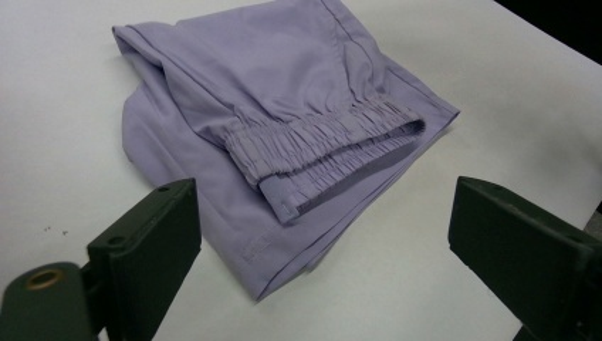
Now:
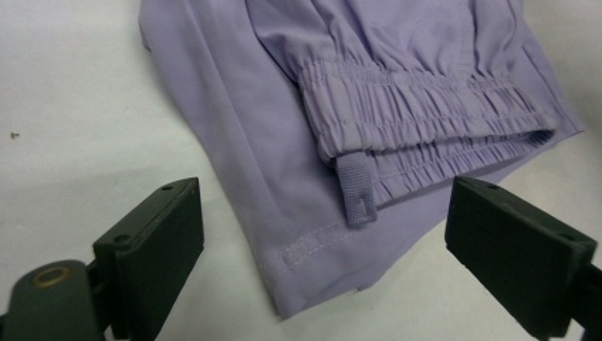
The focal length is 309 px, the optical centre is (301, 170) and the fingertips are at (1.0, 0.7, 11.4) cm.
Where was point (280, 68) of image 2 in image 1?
[214, 145]
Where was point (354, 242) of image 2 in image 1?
[290, 235]
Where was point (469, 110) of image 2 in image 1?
[349, 127]
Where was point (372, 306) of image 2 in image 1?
[325, 279]
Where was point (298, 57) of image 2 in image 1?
[220, 135]
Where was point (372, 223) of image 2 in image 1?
[299, 219]
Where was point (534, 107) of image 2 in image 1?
[400, 110]
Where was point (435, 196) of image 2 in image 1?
[352, 192]
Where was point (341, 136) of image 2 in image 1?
[255, 170]
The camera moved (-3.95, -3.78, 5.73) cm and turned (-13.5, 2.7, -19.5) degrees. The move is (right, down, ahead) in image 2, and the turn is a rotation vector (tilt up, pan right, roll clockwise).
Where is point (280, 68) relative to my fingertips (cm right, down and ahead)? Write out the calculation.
Match in image 1: (214, 145)
Lens distortion: small
Without the rotation = (214, 145) rotated by (13.5, -2.7, 19.5) degrees = (220, 36)
Disparity in x = 220 - 280 = -60 px
Pixels from centre = 220 - 301 = -81 px
Depth = (focal length · move right - pixels from centre · move ahead) / disparity = (309 · (-3.95) - (-81) · 5.73) / (-60) = (-1220.55 - (-464.13)) / (-60) = -756.42 / (-60) = 12.6 cm
Right of the camera = (x - centre x) · depth / focal length = (280 - 301) · 12.6 / 309 = -0.9 cm
Down from the camera = (y - centre y) · depth / focal length = (68 - 170) · 12.6 / 309 = -4.2 cm
Offset = (right, down, depth) - fingertips = (-0.9, -4.2, 12.6) - (1.0, 0.7, 11.4) = (-1.9, -4.9, 1.2) cm
Between the fingers? no
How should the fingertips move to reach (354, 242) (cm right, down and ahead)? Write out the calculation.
Match in image 1: (290, 235)
Lens distortion: small
Without the rotation = (290, 235) rotated by (13.5, -2.7, 19.5) degrees = (267, 153)
Disparity in y = 153 - 242 = -89 px
Pixels from centre = 153 - 170 = -17 px
Depth = (focal length · move down - pixels from centre · move ahead) / disparity = (309 · (-3.78) - (-17) · 5.73) / (-89) = (-1168.02 - (-97.41)) / (-89) = -1070.61 / (-89) = 12.0 cm
Right of the camera = (x - centre x) · depth / focal length = (354 - 301) · 12.0 / 309 = 2.1 cm
Down from the camera = (y - centre y) · depth / focal length = (242 - 170) · 12.0 / 309 = 2.8 cm
Offset = (right, down, depth) - fingertips = (2.1, 2.8, 12.0) - (1.0, 0.7, 11.4) = (1.1, 2.1, 0.6) cm
Between the fingers? no
